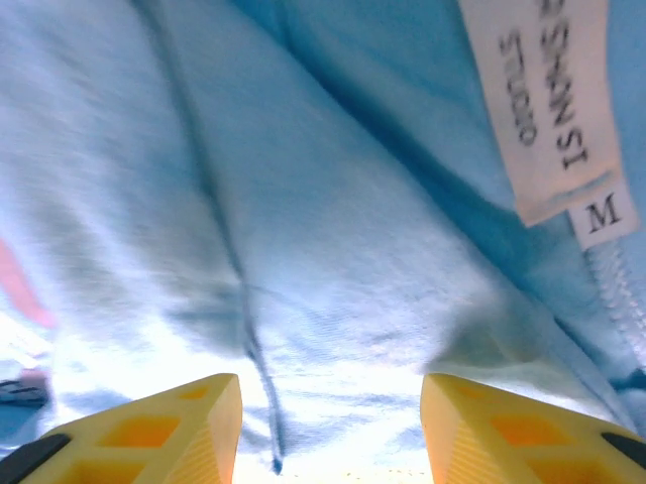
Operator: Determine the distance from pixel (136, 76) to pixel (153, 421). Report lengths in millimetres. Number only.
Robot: 62
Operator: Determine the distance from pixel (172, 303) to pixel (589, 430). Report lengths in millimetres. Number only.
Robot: 91
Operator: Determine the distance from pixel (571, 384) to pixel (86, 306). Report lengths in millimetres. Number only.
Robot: 120
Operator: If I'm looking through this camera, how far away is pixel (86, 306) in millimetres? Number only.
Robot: 100
